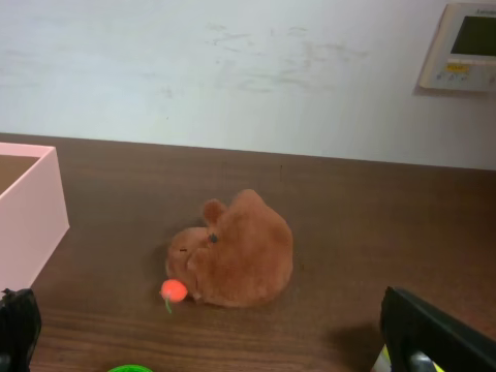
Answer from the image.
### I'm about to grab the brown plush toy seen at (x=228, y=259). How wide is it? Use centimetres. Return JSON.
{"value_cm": 10.2}

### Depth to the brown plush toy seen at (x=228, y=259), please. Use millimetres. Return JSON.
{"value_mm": 278}

